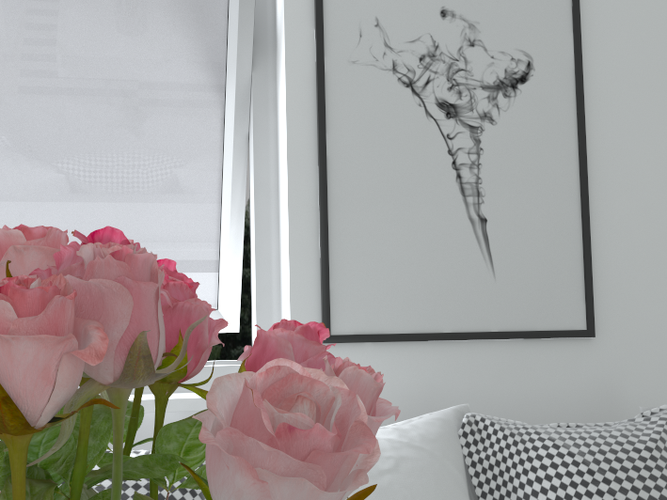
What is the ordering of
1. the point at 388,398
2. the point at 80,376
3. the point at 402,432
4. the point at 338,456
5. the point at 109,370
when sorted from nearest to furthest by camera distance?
the point at 338,456, the point at 80,376, the point at 109,370, the point at 402,432, the point at 388,398

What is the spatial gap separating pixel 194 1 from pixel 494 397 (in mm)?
1261

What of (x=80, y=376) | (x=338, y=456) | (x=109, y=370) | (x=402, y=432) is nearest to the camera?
(x=338, y=456)

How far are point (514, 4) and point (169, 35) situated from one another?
35.6 inches

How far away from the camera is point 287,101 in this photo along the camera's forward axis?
2076 millimetres

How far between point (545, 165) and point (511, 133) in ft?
0.40

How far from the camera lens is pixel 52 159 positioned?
2217 mm

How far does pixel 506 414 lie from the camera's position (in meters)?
2.11

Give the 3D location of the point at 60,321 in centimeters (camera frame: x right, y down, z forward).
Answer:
(-10, 3, 31)

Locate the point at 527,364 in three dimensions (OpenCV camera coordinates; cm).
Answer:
(49, 29, 214)

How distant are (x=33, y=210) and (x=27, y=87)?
0.34 meters

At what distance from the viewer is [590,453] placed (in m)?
1.64

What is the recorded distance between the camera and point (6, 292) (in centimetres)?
31

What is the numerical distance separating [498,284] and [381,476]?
2.47 feet

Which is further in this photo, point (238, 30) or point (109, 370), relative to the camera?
point (238, 30)

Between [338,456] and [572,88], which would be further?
[572,88]

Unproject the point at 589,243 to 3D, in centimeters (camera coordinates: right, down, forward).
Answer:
(67, -2, 220)

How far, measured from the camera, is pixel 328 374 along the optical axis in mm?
401

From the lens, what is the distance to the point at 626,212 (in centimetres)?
225

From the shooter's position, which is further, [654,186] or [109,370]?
[654,186]

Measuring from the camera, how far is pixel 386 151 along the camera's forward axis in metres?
2.11

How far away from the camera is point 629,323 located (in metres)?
2.22

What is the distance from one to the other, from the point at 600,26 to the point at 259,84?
3.06 ft
